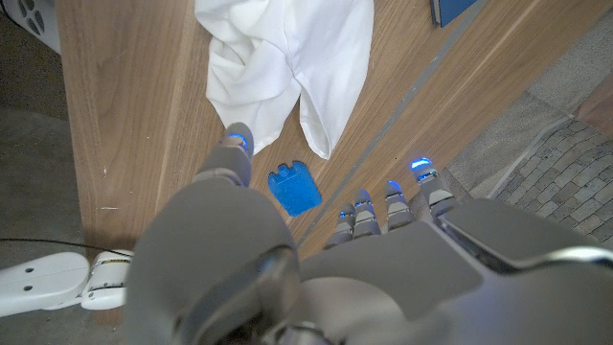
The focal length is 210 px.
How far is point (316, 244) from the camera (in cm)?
67.2
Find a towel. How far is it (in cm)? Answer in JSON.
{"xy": [286, 58], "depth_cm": 22.5}
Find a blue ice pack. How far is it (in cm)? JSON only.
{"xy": [294, 188], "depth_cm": 44.3}
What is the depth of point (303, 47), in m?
0.228
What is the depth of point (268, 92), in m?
0.232
